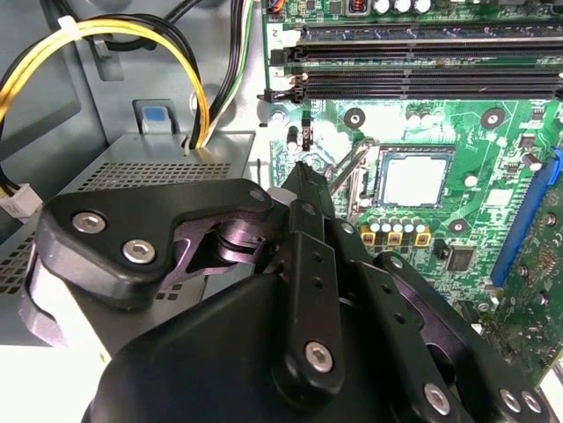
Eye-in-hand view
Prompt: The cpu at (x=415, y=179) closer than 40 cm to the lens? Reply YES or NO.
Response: YES

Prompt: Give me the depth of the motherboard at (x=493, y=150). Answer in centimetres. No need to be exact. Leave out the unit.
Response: 20

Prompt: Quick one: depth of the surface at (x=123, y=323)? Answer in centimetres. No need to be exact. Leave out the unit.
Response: 7

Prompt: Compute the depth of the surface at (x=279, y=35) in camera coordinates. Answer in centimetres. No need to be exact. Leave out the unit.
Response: 17

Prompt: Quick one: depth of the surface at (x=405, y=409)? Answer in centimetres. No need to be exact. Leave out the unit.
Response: 6

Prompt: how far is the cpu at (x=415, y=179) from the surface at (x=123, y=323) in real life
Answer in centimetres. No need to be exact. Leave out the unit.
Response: 18

